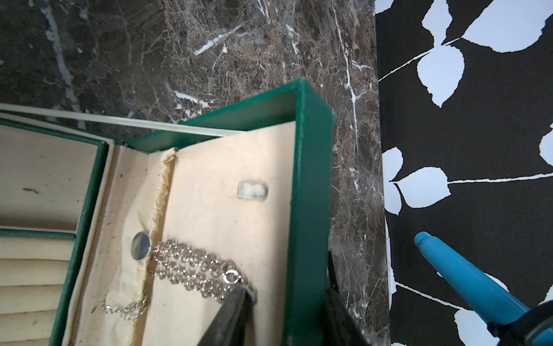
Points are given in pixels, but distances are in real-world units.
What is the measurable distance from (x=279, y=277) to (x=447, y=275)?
9.58 inches

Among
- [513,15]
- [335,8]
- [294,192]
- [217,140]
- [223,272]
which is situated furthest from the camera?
[335,8]

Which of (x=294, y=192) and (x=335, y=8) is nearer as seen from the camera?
(x=294, y=192)

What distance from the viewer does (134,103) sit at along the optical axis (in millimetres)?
223

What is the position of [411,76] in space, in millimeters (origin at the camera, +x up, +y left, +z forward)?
(177, -268, 411)

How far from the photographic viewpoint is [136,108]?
0.22 m

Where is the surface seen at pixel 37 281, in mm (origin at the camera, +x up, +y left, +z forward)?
(-68, 160, 140)

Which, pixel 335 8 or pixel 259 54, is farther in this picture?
pixel 335 8

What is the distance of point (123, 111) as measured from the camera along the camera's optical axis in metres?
0.22

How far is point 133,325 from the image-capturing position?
0.453 feet

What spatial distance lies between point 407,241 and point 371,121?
0.23 metres

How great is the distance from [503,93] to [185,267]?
0.46 meters

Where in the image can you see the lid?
(307, 179)

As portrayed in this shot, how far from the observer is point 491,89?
31.1 cm

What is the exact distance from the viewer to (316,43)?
1.220ft

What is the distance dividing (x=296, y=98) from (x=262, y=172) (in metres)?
0.03

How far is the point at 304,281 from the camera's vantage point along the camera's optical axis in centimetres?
7.4

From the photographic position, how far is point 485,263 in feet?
1.00
